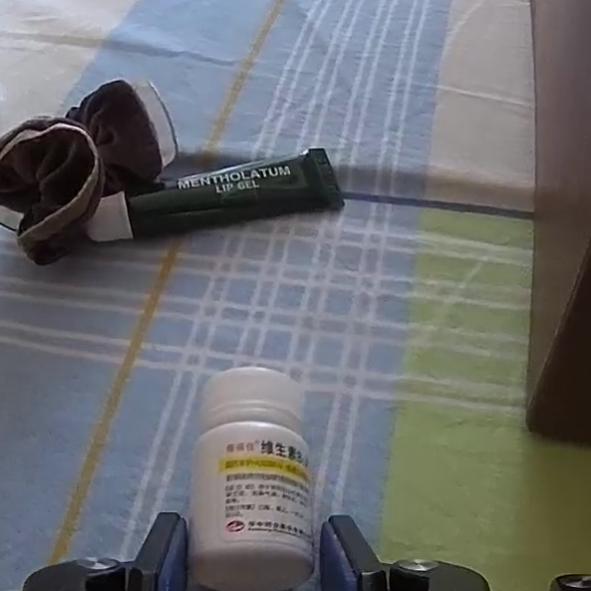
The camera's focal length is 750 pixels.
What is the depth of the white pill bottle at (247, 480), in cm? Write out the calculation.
True span ~ 2.3 cm
Edge pixels: (189, 484), (314, 477)
Apparent span = sqrt((314 - 189)**2 + (484 - 477)**2) = 125 px
Distance from the camera = focal length * true span / apparent span = 750 * 2.3 / 125 = 13.8 cm
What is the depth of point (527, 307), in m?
0.210
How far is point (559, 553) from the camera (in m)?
0.167
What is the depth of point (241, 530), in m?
0.128
